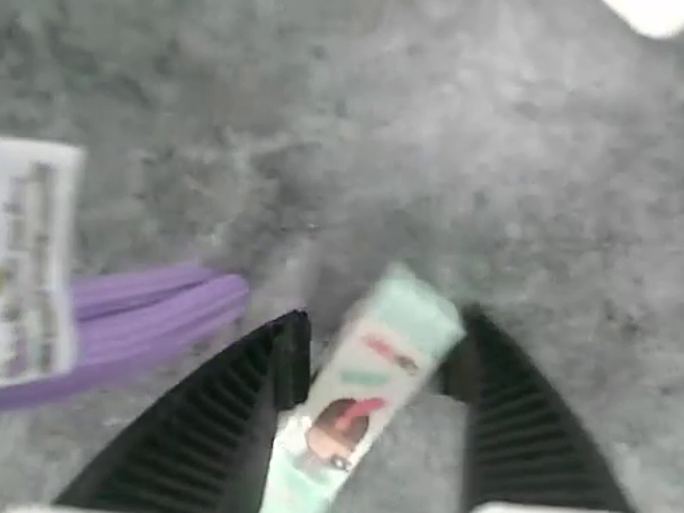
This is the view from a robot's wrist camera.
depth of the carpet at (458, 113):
11.3 cm
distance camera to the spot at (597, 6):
10.6 cm
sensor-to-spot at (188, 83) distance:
12.2 cm
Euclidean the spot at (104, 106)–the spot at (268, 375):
6.5 cm
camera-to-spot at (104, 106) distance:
12.7 cm
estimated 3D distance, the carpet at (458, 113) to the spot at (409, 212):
2.1 cm
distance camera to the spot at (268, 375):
11.1 cm
